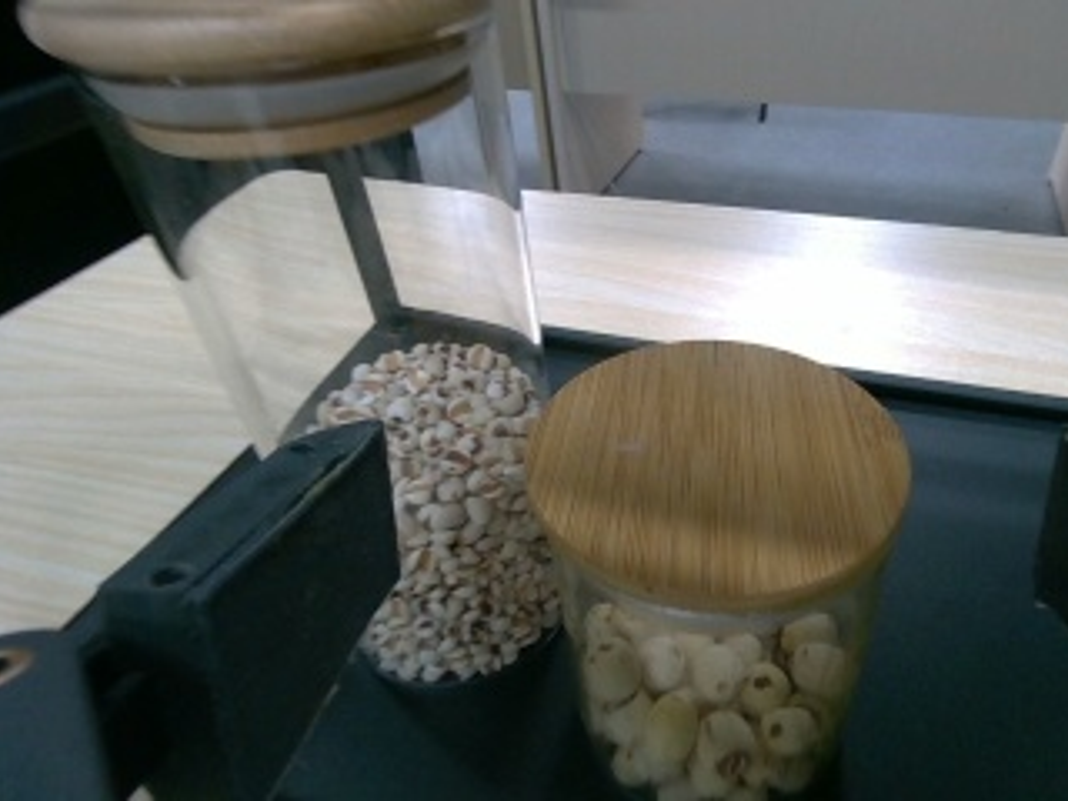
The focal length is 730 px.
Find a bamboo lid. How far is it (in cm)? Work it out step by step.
Position in the image: (719, 462)
Endpoints: (528, 475), (909, 475)
Apparent size = 909 − 528 = 381 px
True size ≈ 7.4 cm
Depth = focal length × true size ÷ apparent size = 730 × 7.4 ÷ 381 = 14.2 cm
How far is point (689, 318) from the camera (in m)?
0.352
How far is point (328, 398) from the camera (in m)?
0.152
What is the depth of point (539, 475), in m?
0.144
